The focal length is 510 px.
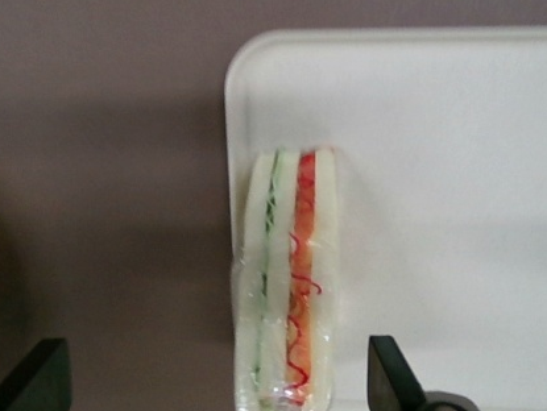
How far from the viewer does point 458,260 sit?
0.314 m

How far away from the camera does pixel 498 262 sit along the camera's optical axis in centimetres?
31.1

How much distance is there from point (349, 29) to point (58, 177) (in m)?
0.206

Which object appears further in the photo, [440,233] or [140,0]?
[440,233]

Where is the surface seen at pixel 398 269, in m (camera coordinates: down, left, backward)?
(0.040, -0.078, -0.321)

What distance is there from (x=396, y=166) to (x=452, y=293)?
0.090 m

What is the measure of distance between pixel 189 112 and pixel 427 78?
141mm

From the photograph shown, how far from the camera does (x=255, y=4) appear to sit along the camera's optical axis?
28.1cm

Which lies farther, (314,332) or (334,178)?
(334,178)

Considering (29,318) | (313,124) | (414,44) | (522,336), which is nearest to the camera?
(414,44)

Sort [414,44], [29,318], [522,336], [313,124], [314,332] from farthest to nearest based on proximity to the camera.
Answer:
[29,318] → [522,336] → [313,124] → [414,44] → [314,332]

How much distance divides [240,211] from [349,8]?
0.137 m

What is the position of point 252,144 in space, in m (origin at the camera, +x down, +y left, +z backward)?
(-0.037, 0.013, -0.307)

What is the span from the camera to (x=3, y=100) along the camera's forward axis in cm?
32.1

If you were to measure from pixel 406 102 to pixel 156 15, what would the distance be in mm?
153

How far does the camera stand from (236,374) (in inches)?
9.88

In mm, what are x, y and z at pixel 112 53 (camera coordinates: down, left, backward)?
(-91, 96, -301)

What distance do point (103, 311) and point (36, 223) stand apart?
7.6cm

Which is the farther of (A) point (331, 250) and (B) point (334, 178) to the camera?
(B) point (334, 178)

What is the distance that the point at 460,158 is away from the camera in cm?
29.3

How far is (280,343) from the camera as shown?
249 mm

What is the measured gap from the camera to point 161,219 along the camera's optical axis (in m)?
0.334

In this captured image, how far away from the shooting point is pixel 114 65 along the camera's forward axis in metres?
0.304
